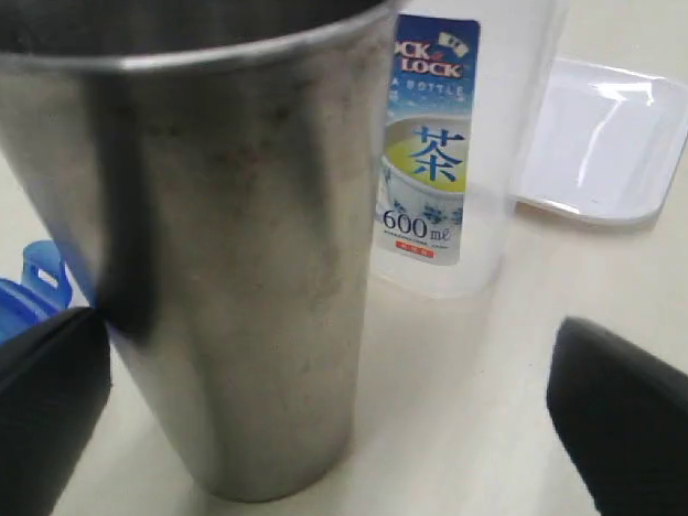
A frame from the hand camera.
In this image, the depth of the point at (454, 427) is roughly 0.188 metres.
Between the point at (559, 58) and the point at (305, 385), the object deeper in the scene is the point at (559, 58).
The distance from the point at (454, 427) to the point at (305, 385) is 0.078 metres.
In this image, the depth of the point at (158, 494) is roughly 0.174 metres.
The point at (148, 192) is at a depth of 0.084 metres.
